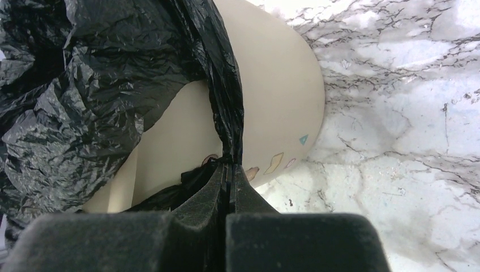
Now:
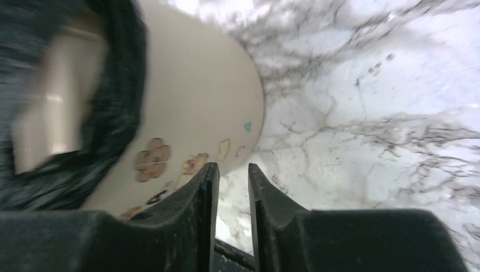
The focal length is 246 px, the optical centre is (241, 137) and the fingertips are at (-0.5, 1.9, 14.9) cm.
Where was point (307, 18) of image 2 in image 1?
[393, 21]
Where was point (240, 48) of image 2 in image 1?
[306, 46]
